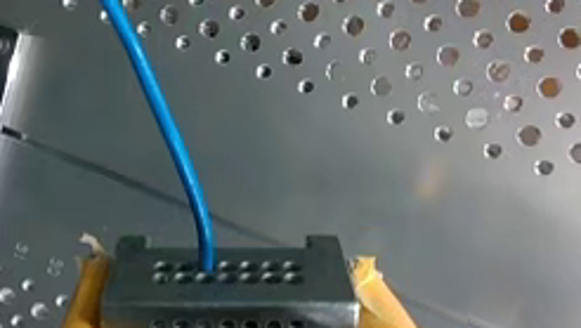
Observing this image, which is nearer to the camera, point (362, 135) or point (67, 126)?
point (362, 135)

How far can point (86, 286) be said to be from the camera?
12.1 cm

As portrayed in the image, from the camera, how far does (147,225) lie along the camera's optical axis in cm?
33.0

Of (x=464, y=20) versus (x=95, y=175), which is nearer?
(x=464, y=20)

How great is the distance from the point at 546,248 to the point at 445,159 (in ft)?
0.17

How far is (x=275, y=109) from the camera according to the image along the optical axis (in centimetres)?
31.3

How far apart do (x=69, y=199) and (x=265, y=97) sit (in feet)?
0.36

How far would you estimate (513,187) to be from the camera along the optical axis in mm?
297

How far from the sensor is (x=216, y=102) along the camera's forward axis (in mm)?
318

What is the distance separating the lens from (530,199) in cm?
29.6

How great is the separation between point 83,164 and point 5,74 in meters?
0.06

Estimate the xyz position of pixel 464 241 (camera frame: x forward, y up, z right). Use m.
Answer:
(0.302, -0.032, 0.071)

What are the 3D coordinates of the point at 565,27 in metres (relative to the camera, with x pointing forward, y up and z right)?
(0.289, 0.052, 0.105)

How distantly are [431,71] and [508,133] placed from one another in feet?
0.13

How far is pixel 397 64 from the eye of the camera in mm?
302

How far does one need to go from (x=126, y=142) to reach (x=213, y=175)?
0.150 ft

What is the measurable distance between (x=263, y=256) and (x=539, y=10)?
0.684ft

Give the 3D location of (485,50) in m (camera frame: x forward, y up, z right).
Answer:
(0.295, 0.045, 0.077)

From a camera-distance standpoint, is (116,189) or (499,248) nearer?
(499,248)

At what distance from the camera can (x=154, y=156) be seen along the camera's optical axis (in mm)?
327

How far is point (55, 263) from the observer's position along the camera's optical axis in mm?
341
